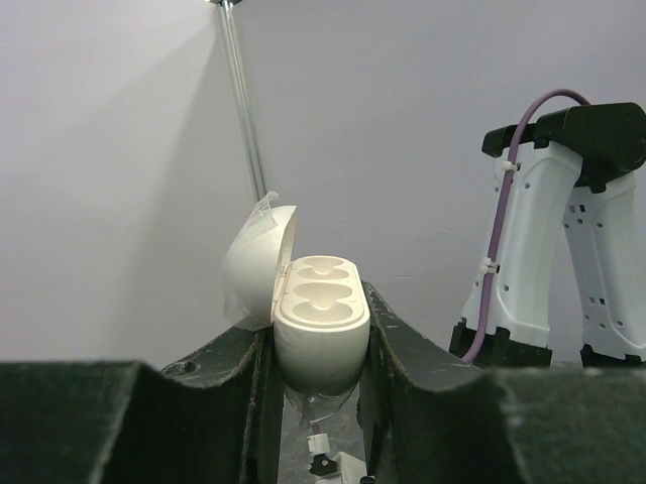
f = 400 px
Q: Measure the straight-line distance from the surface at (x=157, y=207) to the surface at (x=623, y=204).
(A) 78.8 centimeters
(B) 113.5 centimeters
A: A
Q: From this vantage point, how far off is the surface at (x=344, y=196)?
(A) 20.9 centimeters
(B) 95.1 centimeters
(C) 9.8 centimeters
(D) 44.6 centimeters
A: B
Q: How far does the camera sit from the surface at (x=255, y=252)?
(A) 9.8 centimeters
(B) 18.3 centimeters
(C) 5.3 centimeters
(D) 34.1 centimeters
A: A
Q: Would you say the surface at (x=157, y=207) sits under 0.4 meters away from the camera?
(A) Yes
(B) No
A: B
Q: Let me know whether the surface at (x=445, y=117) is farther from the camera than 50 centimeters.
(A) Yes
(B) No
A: A
